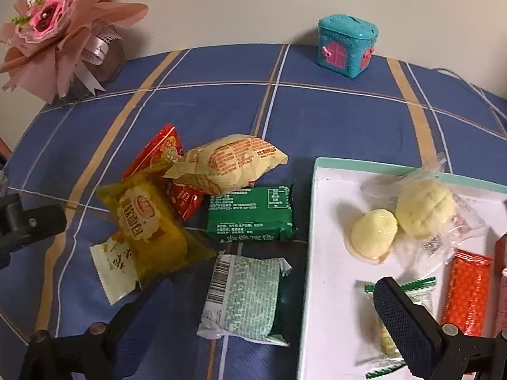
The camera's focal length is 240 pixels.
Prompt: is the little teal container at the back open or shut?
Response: looks shut

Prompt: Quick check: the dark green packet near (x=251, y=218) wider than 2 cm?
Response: yes

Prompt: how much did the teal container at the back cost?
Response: can't tell from the photo

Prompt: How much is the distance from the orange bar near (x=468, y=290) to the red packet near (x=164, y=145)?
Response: 32.5 cm

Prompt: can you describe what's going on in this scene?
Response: a robot gripper is reaching over a blue surface with striped lines, where several colourful snack-like packets are lying in a loose group. to the right is a pale tray with a green rim holding more packets and a couple of round yellowish items. a pink flower arrangement and a small teal container sit towards the back.

